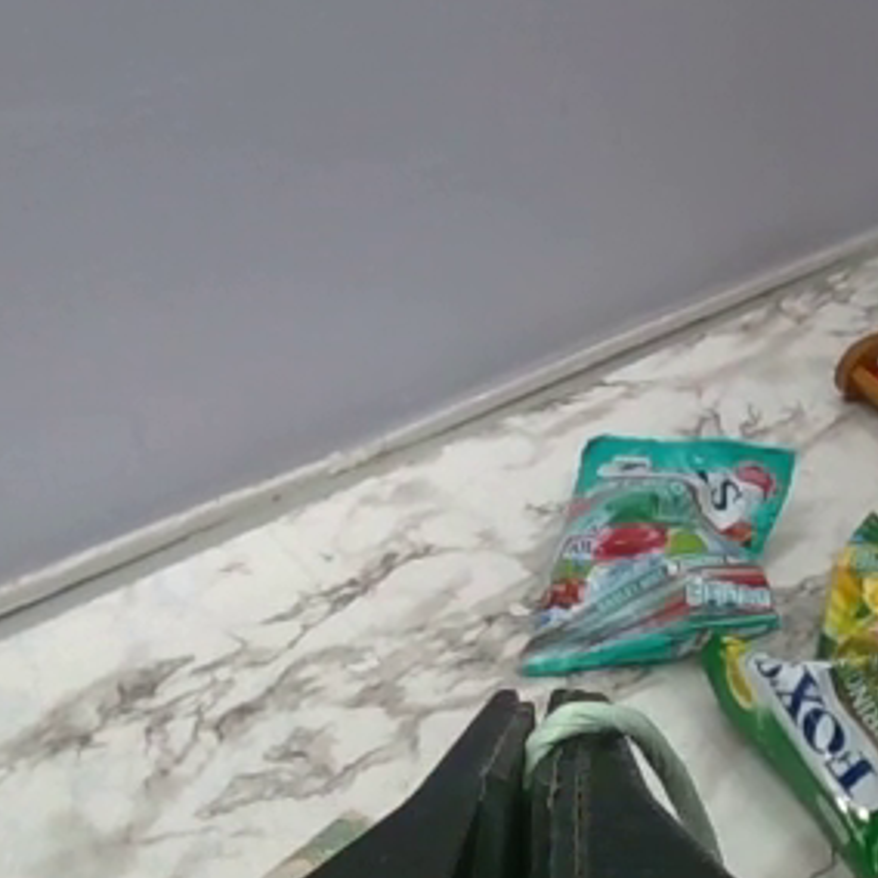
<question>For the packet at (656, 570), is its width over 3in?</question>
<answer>Yes.</answer>
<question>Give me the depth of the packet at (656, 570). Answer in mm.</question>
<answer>Looks like 597mm.</answer>
